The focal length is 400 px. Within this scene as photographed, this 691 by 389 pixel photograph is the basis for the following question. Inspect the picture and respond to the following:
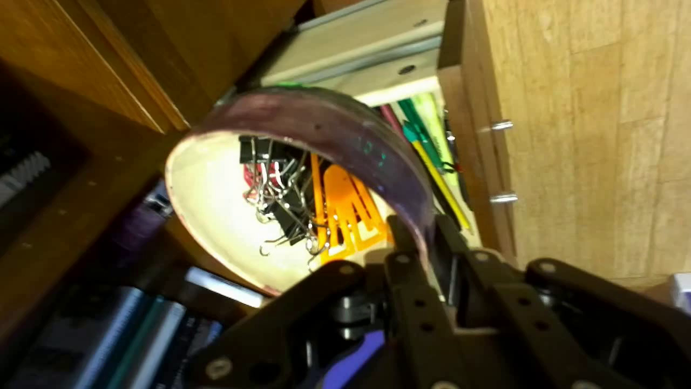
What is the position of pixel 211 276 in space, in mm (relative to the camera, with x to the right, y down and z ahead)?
(-161, 95, 469)

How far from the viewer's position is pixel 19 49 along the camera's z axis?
305mm

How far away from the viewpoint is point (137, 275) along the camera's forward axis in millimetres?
524

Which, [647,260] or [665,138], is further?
[647,260]

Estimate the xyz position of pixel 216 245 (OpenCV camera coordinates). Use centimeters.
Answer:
(-6.7, 2.5, 20.1)

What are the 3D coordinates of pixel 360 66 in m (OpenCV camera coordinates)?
(0.012, -0.132, 0.400)

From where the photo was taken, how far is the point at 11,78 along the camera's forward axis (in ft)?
1.078

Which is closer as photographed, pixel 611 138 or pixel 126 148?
pixel 126 148

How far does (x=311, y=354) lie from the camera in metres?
0.104

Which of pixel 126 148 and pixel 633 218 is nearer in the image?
pixel 126 148

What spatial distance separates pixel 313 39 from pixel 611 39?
1.109 meters

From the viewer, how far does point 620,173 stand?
4.977 feet

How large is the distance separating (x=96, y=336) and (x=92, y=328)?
0.060ft

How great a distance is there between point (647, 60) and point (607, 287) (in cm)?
144.1

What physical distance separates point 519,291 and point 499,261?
26 millimetres

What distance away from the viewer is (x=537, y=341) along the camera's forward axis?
8.3 centimetres

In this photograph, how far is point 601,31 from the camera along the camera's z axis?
117.0 cm

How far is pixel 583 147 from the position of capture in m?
1.466

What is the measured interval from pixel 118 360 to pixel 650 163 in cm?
173.1

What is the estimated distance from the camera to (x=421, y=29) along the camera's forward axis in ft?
1.214

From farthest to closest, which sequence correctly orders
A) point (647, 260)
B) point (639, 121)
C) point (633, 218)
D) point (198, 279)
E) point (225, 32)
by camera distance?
point (647, 260) > point (633, 218) > point (639, 121) > point (198, 279) > point (225, 32)

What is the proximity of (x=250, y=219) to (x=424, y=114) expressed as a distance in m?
0.241

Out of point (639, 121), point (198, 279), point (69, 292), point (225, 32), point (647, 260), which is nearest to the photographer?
point (225, 32)
